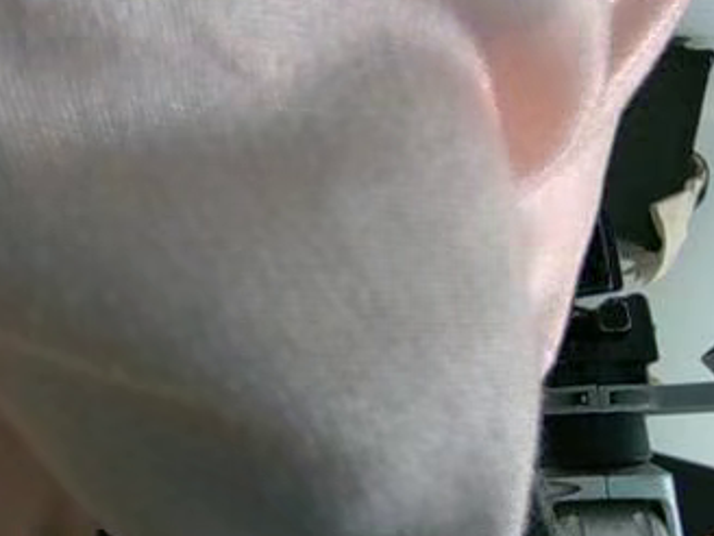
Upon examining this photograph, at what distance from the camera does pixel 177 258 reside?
0.058 metres

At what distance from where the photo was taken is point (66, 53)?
0.056 m

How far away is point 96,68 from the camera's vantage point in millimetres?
57

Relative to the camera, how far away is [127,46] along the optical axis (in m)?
0.057

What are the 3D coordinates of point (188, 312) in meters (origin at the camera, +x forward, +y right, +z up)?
(0.058, -0.011, -0.003)

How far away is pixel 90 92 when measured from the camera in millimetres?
57

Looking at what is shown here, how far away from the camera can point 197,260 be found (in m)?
0.058

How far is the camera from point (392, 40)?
0.199 ft

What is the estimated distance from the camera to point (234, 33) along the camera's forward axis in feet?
0.189

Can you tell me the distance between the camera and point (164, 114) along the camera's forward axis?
0.058 m
